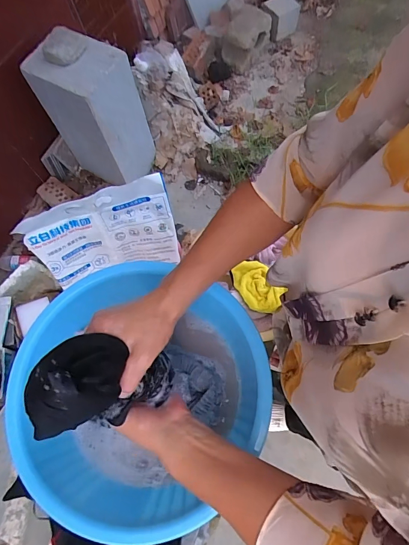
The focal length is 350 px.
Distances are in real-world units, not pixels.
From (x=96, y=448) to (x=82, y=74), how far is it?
1257mm

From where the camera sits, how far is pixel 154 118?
5.907 feet

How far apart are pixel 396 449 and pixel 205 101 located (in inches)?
84.88

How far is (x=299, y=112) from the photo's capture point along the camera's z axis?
2.12 m

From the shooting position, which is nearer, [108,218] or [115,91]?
[108,218]

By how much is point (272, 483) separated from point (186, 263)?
248 millimetres

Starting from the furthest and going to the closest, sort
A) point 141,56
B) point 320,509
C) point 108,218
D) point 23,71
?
1. point 141,56
2. point 23,71
3. point 108,218
4. point 320,509

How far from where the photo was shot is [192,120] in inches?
73.52

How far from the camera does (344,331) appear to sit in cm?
30.6

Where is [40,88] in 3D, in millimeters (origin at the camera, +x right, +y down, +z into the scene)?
(-609, -685, 1308)

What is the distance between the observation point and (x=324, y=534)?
0.31m

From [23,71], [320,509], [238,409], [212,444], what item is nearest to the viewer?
[320,509]

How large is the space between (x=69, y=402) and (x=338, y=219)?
0.27 meters

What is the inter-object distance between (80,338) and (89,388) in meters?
0.05

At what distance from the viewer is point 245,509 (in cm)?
34.5

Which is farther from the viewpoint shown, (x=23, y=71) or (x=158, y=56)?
(x=158, y=56)

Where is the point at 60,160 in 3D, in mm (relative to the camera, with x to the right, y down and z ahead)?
(-692, -539, 1691)

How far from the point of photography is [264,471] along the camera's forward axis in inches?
14.49

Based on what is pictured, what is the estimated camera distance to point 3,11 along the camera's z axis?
1.35 m

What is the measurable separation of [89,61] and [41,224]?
0.82 metres

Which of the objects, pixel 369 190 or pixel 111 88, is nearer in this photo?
pixel 369 190

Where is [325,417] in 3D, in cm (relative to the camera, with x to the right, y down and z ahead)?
(9.7, 11.6, 28.2)

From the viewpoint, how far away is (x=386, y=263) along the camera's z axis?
24.6 centimetres
